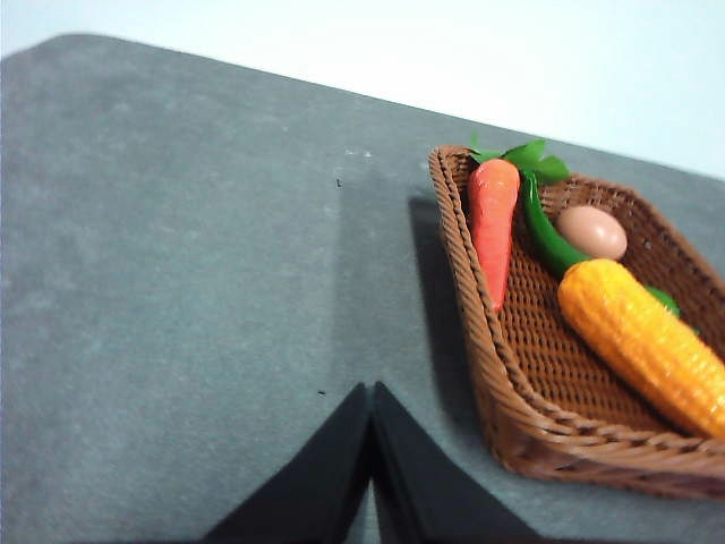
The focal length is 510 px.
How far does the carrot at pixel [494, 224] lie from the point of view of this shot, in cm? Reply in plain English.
Measured from the camera, the carrot at pixel [494, 224] is 37.2 centimeters away.
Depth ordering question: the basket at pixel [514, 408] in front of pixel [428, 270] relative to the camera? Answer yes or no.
yes
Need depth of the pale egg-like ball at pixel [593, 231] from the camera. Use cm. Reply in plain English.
Relative to the camera, the pale egg-like ball at pixel [593, 231] sits at a depth of 41.6 centimeters.
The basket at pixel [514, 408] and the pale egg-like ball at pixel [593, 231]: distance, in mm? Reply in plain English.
The basket at pixel [514, 408] and the pale egg-like ball at pixel [593, 231] sit about 255 millimeters from each other.
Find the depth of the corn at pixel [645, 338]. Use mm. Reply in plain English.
From where the picture was taken, the corn at pixel [645, 338] is about 298 millimeters away.
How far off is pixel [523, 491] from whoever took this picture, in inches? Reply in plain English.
From where the picture was taken, pixel [523, 491] is about 10.1 inches away.
